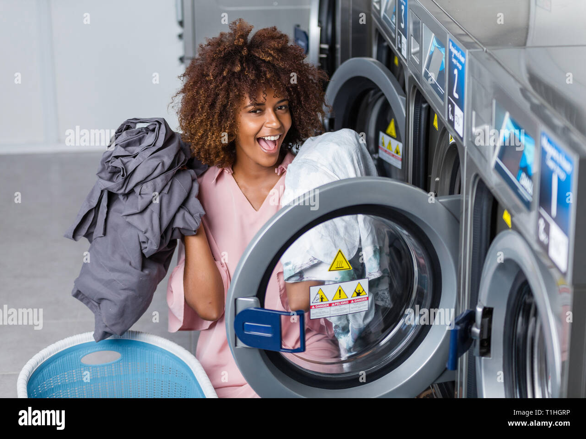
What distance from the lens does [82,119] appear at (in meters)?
4.46

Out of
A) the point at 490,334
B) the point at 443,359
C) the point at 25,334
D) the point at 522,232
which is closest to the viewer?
the point at 522,232

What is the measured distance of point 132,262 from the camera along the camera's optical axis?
58.0 inches

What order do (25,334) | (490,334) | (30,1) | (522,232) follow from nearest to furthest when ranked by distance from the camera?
(522,232), (490,334), (25,334), (30,1)

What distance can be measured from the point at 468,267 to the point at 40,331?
1.91 metres

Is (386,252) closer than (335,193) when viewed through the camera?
No

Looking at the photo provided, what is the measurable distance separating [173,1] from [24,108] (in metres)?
1.22

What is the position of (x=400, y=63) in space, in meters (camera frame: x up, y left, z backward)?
(0.50, -0.34, -2.12)

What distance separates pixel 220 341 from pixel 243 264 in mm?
488

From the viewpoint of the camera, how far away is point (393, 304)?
5.08 ft

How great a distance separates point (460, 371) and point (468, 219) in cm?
32

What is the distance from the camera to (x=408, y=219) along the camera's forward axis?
1.37 metres

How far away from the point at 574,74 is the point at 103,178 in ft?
3.25

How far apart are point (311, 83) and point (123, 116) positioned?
3.02 meters

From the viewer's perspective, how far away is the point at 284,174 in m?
1.72

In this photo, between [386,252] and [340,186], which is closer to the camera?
[340,186]

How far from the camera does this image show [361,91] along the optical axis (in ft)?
7.82

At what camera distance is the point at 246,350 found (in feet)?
4.60

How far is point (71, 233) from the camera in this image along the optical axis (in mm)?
1542

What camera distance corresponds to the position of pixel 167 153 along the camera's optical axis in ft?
4.95

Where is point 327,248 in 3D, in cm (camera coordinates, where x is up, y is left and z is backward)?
(-6, -7, -145)

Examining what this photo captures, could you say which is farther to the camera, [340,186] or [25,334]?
[25,334]

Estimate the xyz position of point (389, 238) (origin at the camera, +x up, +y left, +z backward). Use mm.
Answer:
(-43, -219, -1494)
